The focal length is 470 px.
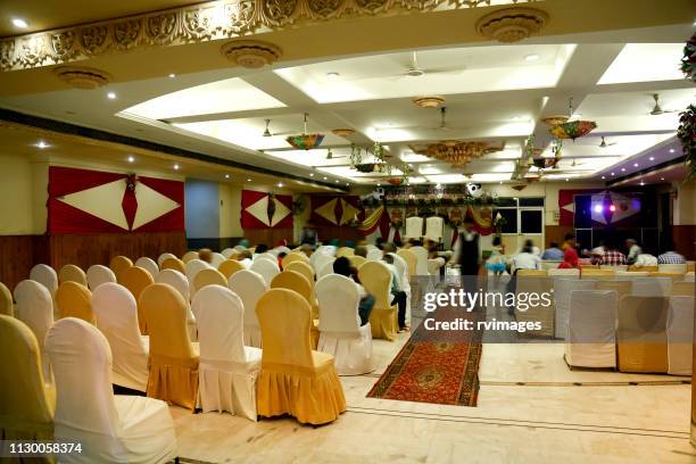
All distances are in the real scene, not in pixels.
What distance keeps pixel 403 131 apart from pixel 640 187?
12982mm

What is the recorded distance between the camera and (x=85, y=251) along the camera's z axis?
33.5ft

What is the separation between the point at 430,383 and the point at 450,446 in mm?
1310

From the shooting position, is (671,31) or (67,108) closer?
(671,31)

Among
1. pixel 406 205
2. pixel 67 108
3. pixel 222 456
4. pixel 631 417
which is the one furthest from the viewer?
pixel 406 205

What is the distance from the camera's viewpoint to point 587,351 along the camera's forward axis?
4.98 meters

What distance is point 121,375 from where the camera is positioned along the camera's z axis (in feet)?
13.6

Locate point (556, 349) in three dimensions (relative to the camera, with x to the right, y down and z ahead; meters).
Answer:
(2.57, 1.45, 5.84)

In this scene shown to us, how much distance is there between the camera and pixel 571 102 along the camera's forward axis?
6.50 meters

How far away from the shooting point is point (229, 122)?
367 inches

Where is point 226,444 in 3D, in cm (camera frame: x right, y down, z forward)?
(-85, 149, 334)

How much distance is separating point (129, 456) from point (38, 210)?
8546mm

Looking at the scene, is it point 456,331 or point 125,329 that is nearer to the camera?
point 125,329

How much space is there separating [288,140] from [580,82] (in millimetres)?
4232

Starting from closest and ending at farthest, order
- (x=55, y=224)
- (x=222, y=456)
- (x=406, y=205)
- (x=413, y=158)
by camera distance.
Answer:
1. (x=222, y=456)
2. (x=55, y=224)
3. (x=413, y=158)
4. (x=406, y=205)

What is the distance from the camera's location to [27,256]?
370 inches

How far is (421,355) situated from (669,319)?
2587 mm

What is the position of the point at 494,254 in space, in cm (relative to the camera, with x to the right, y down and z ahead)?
(347, 53, 1127)

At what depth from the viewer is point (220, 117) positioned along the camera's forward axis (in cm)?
733

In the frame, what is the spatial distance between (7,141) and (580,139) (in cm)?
1120

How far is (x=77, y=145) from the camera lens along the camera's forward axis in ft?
27.0

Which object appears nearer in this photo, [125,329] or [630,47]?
[125,329]

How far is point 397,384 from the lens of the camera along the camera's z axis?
459cm
